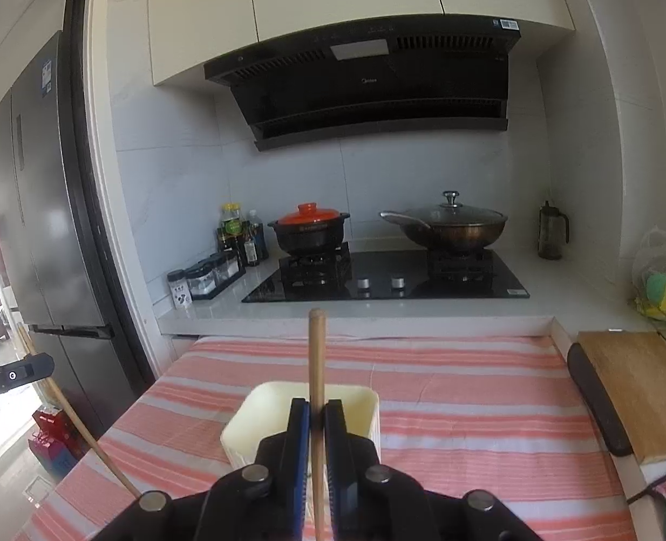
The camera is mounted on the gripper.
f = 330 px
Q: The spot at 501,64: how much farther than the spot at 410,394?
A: 10 inches
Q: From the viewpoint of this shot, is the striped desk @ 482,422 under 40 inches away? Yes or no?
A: yes
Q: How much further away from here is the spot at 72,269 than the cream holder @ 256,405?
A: 18 inches
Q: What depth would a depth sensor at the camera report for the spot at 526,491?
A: 12 inches
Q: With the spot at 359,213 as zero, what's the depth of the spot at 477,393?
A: -29 inches
